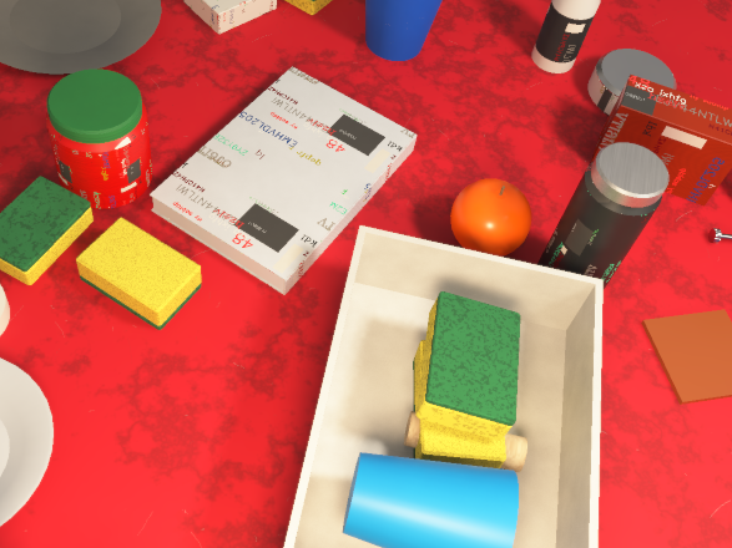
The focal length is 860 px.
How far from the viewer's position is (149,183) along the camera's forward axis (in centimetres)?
78.1

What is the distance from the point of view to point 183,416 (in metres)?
0.665

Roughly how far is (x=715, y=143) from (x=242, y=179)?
0.435 meters

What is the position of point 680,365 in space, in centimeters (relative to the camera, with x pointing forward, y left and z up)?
(75.1, -26.7, -7.8)

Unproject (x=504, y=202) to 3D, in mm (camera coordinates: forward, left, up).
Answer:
(750, -119, 62)

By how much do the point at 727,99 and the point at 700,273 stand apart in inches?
10.17

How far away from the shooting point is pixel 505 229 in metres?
0.748

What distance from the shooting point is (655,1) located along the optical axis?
1.057 meters

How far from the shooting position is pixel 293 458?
658mm

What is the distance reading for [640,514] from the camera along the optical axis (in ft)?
2.207

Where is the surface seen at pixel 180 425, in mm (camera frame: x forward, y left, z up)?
(660, 144, -117)

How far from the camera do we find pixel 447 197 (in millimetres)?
832

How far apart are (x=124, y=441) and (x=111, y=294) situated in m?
0.129

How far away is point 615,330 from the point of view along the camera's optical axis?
0.769 m

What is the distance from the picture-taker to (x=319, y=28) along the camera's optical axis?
3.115 ft
